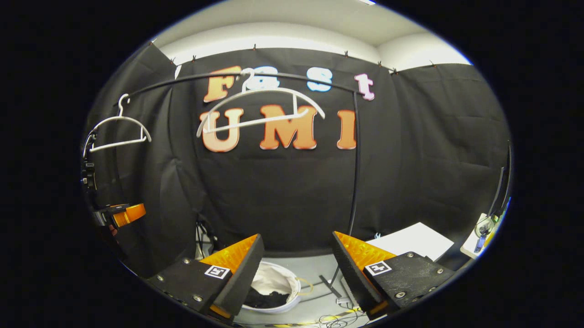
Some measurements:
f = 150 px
Relative to the black rack pole located at (356, 173), the spot at (201, 170) is further back by 402 mm.
The depth of the spot at (214, 248) is 1036 mm.
Judging by eye, the spot at (238, 136) is 925 mm from the camera.
Judging by eye, the spot at (216, 238) is 1014 mm from the camera.
The spot at (278, 194) is at a depth of 1007 mm.
Measured from the camera, the spot at (224, 174) is 960 mm away.
In camera coordinates, the spot at (299, 216) has a depth of 1056 mm.
